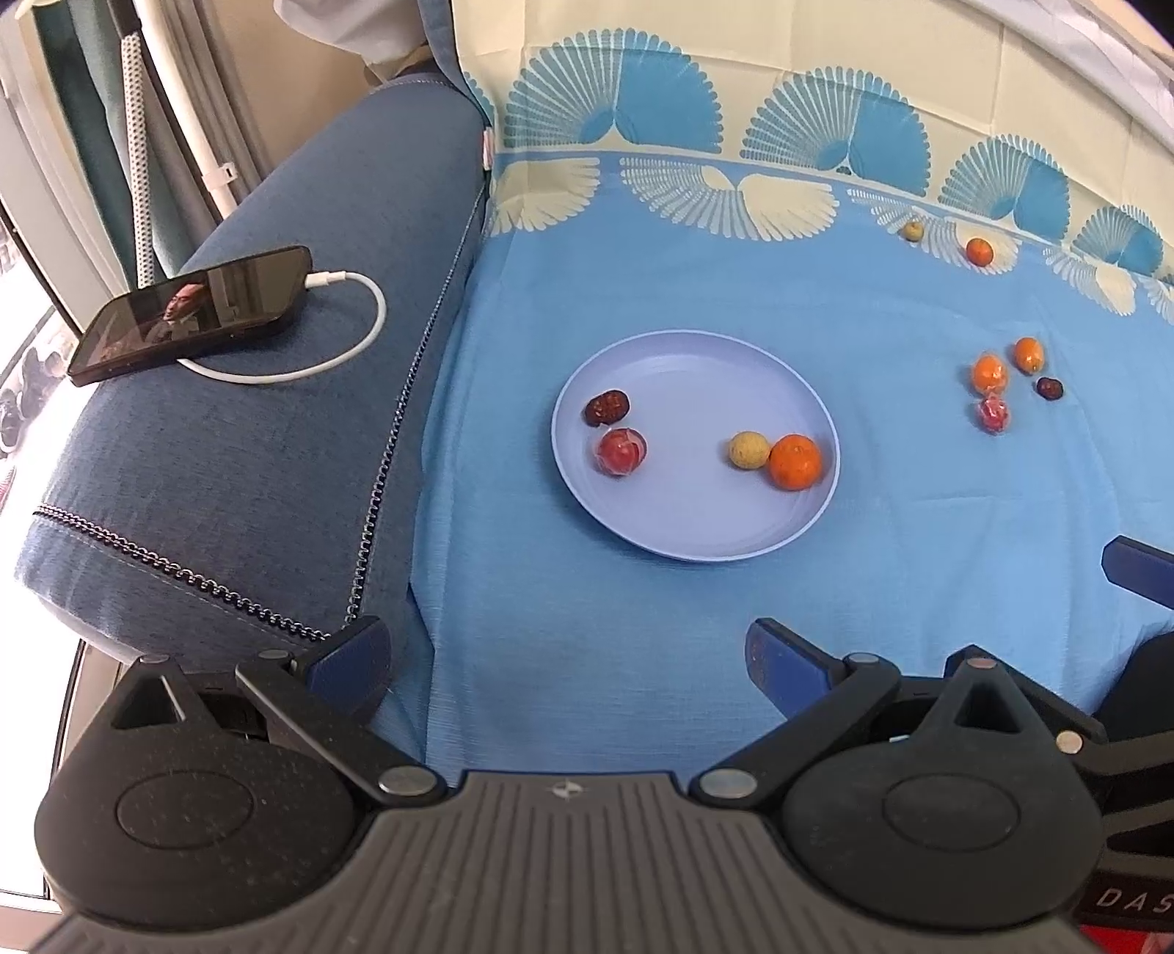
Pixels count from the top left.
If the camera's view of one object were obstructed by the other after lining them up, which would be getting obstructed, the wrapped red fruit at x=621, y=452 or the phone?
the wrapped red fruit
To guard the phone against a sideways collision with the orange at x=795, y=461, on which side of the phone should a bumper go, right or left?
right
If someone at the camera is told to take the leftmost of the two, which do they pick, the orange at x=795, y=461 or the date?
the date
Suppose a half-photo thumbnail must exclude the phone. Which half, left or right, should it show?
right
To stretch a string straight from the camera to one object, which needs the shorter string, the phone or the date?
the phone
